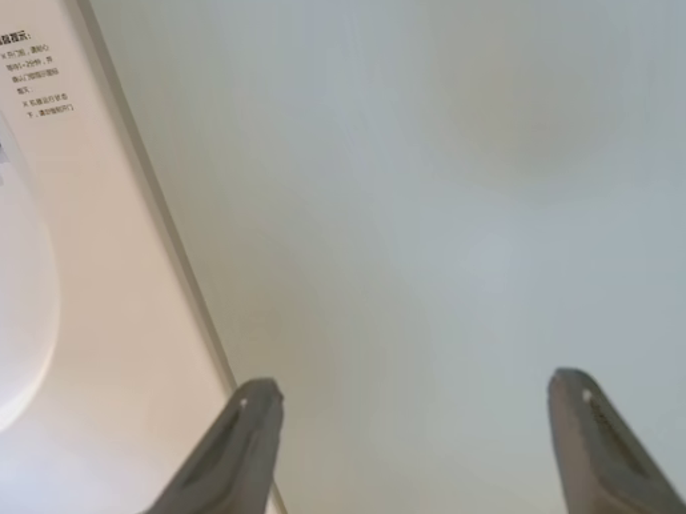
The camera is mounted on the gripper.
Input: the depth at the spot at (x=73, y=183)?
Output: 44 cm
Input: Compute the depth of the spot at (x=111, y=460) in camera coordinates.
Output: 57 cm
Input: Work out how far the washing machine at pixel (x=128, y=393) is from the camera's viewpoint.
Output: 52 cm
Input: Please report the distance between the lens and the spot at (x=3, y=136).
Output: 45 cm
